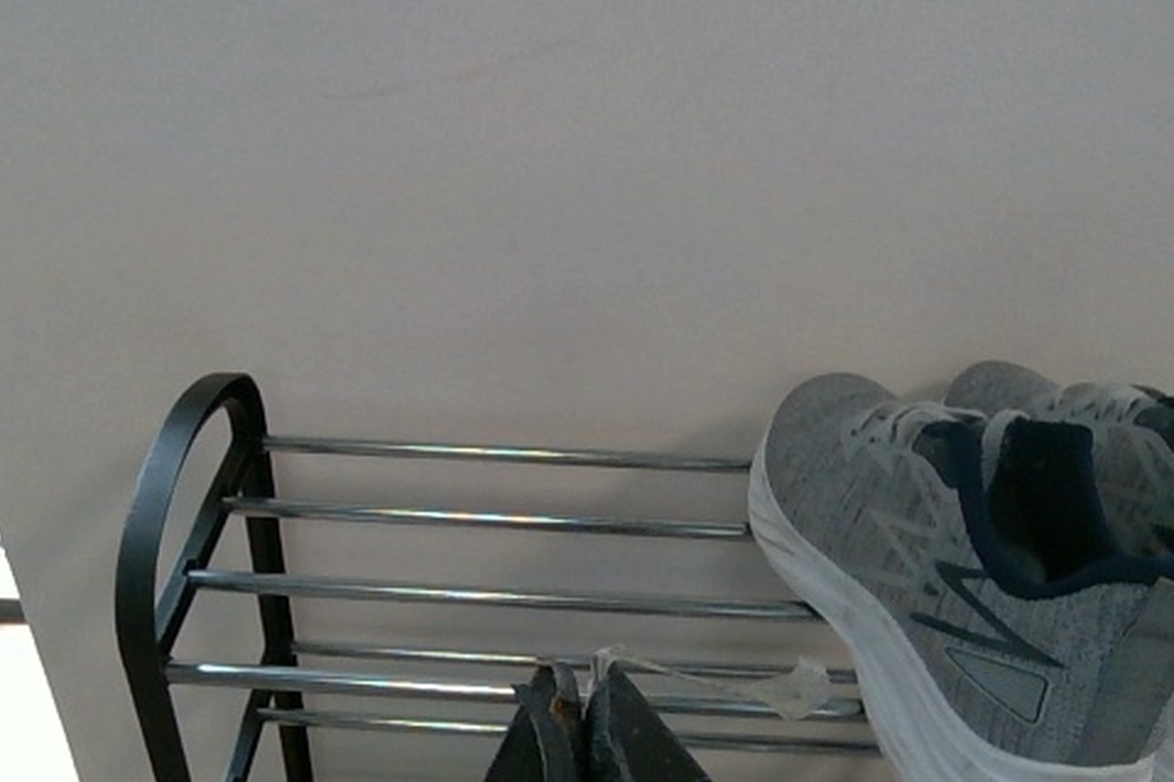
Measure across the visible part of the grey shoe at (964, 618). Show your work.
Physical size ≈ 10.7 cm
Edge pixels: (867, 705), (1096, 501)
Size in the image = √((1096 − 867)² + (705 − 501)²) = 307 px
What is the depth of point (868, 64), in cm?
45.0
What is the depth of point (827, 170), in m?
0.48
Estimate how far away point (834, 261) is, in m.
0.50
